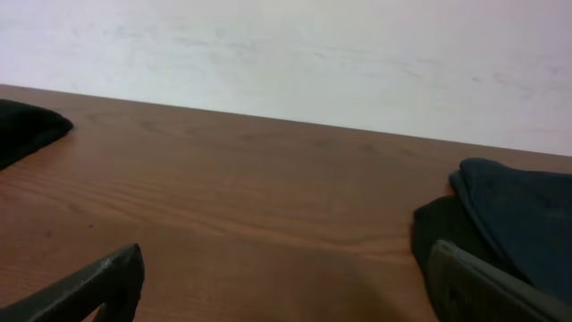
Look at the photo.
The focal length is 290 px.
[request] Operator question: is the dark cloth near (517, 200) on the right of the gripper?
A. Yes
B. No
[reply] A
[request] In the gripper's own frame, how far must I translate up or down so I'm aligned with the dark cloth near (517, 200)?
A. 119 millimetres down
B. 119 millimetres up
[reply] A
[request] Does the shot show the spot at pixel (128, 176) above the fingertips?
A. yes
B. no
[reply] A
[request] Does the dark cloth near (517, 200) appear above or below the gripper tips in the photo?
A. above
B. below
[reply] A
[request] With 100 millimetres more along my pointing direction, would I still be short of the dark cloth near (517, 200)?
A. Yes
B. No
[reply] A
